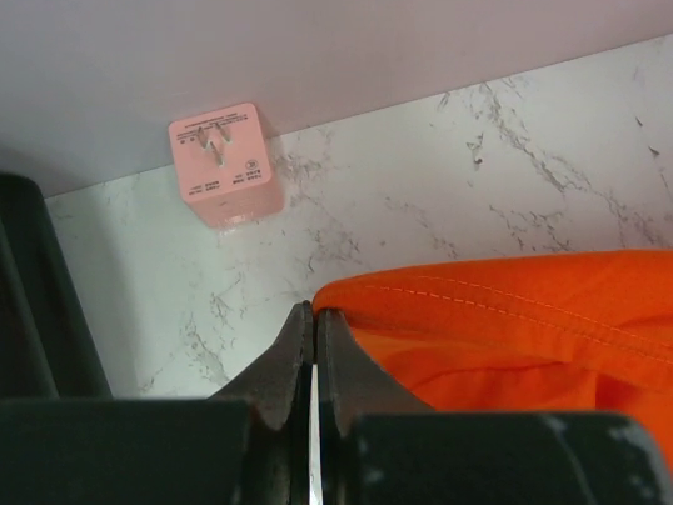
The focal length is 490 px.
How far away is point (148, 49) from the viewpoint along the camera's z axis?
0.811 feet

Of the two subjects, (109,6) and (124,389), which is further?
(124,389)

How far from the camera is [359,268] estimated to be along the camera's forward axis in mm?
356

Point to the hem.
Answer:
[516, 339]

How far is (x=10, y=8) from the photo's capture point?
20.1 cm

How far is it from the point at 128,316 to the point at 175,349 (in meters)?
0.043

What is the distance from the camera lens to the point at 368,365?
9.7cm

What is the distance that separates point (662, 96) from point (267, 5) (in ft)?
1.033

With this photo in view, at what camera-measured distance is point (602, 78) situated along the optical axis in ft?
1.254

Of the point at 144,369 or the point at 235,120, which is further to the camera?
the point at 144,369

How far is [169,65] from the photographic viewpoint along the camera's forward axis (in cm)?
26.4

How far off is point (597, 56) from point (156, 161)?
35.0 centimetres

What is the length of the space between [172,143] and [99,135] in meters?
0.047

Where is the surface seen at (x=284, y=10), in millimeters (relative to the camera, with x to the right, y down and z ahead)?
(-26, -123, 247)

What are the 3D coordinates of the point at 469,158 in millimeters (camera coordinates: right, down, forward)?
(100, -71, 371)

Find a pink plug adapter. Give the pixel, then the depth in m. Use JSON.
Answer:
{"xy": [225, 164], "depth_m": 0.310}

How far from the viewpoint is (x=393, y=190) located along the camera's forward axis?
0.367m

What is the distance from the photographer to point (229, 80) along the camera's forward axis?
0.959ft

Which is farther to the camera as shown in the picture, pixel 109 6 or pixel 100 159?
pixel 100 159
